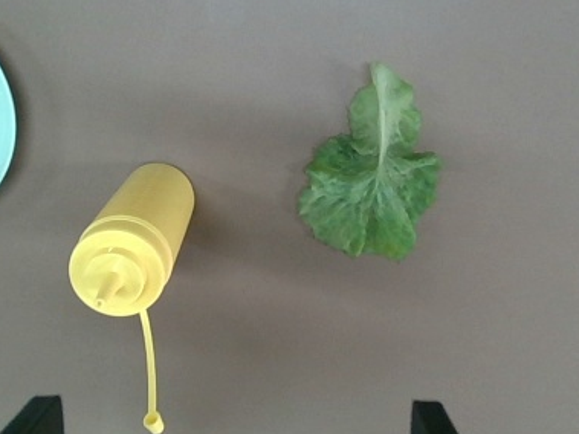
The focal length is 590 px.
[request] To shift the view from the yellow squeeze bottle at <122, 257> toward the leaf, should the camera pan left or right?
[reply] right
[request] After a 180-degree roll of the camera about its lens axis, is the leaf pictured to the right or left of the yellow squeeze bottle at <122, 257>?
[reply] left
